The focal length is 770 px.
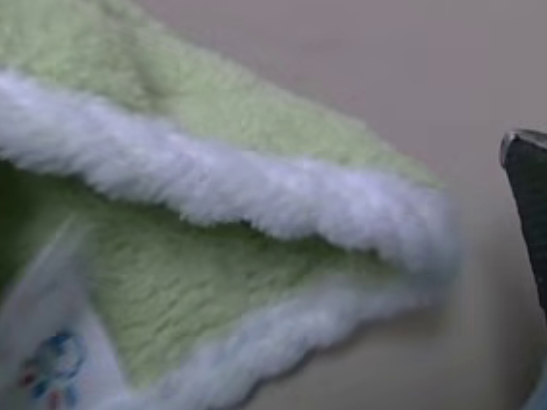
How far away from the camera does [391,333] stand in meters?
0.128

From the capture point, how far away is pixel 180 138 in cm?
9.0

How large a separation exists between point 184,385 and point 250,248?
0.072ft

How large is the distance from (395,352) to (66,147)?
68 mm

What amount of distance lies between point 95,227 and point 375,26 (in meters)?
0.073

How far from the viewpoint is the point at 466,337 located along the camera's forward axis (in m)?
0.134

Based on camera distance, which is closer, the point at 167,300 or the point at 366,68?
the point at 167,300

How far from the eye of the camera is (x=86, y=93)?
0.088 m

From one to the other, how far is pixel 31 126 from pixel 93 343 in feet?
0.105

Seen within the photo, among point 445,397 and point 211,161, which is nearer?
point 211,161

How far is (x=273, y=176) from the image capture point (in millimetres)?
97

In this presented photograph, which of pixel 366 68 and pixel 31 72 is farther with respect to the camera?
pixel 366 68

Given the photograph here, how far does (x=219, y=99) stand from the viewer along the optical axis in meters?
0.106

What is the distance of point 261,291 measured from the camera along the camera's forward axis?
0.347 feet

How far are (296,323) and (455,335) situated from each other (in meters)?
0.037

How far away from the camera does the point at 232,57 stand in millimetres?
128

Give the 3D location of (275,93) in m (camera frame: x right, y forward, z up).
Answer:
(0.000, 0.116, 0.017)

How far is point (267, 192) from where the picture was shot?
96 millimetres

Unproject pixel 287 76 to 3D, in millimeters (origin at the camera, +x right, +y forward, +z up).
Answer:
(2, 132, 22)

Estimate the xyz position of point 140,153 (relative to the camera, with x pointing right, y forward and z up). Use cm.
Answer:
(-1.5, 8.5, 0.6)
